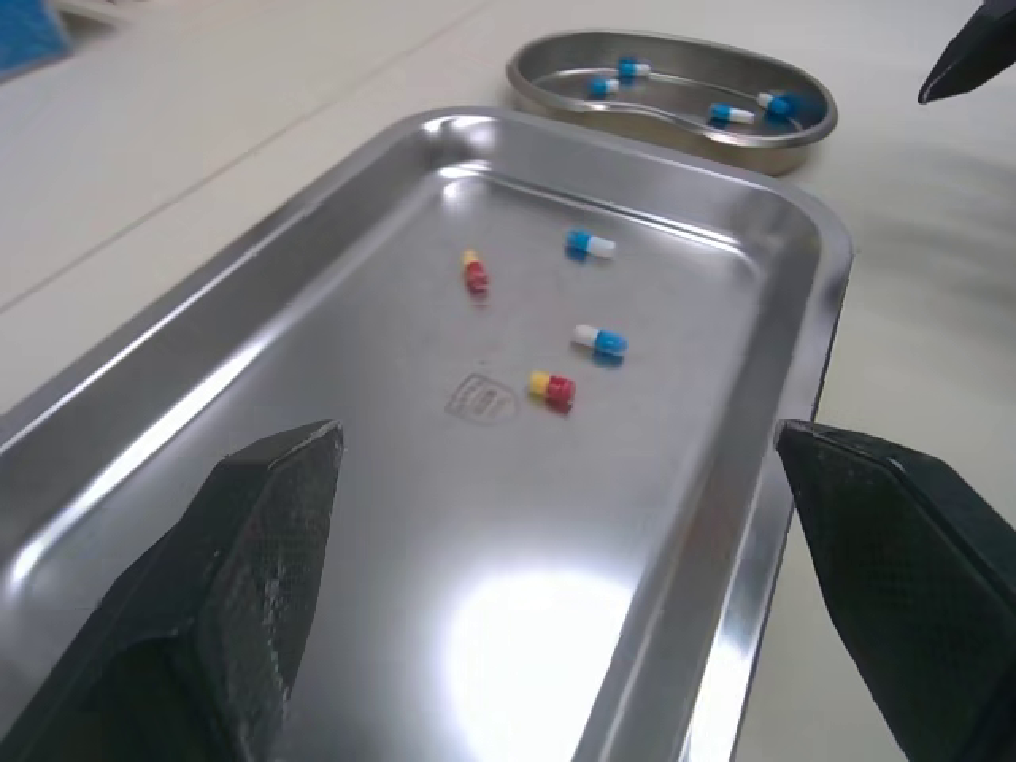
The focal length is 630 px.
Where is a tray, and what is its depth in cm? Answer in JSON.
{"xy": [559, 70], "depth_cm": 38.2}
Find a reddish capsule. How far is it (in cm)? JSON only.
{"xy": [478, 281], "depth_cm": 25.5}
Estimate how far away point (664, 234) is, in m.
0.283
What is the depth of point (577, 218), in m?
0.290
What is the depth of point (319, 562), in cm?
8.9
